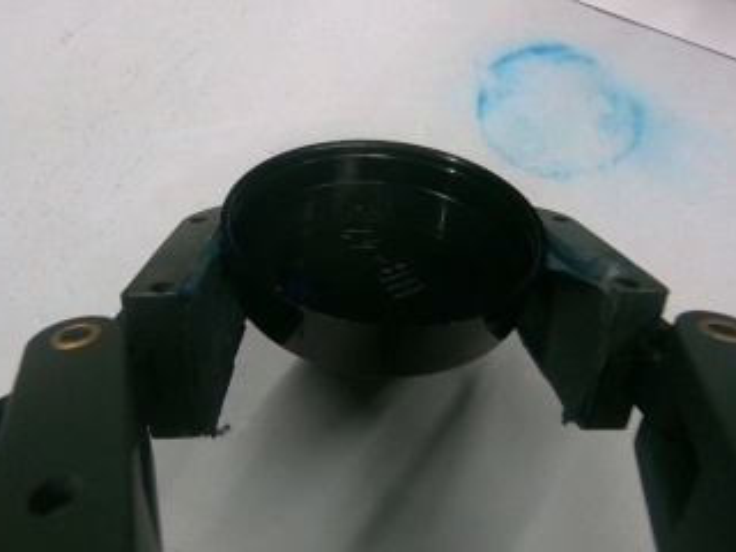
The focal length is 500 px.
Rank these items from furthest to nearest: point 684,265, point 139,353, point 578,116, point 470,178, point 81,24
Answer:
point 81,24
point 578,116
point 684,265
point 470,178
point 139,353

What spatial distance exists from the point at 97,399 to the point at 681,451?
7.2 centimetres

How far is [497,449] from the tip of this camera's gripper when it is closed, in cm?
5.1

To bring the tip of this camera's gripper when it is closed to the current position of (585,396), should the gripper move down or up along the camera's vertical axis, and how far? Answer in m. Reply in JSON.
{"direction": "down", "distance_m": 0.023}

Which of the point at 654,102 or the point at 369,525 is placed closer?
the point at 369,525

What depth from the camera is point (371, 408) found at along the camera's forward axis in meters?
0.115

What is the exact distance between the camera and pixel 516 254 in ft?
0.298

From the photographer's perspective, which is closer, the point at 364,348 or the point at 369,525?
the point at 364,348

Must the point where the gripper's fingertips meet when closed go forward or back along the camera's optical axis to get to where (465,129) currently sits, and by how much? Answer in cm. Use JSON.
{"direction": "forward", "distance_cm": 3.7}

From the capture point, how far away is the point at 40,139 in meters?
0.155

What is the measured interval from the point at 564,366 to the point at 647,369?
0.012m

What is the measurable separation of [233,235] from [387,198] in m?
0.031

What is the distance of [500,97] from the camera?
0.149m

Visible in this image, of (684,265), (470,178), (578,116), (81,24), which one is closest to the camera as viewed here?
(470,178)

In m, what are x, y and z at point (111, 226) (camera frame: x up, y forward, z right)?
(0.014, 0.140, -0.073)

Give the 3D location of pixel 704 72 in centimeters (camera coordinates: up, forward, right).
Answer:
(5.9, 14.8, 9.8)

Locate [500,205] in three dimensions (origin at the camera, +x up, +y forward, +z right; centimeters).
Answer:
(1.3, 9.5, 2.5)

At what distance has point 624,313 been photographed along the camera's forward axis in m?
0.071

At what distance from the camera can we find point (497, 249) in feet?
0.308

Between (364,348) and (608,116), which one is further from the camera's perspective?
(608,116)

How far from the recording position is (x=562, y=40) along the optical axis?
0.157 m

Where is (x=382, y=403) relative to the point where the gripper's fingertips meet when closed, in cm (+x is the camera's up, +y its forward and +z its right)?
(-3.4, 0.7, 0.3)

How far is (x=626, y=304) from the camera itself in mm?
71

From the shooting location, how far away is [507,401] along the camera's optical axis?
114 millimetres

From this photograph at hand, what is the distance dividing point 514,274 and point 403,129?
0.073 m

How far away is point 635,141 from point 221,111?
121 millimetres

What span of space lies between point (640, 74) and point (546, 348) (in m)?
0.107
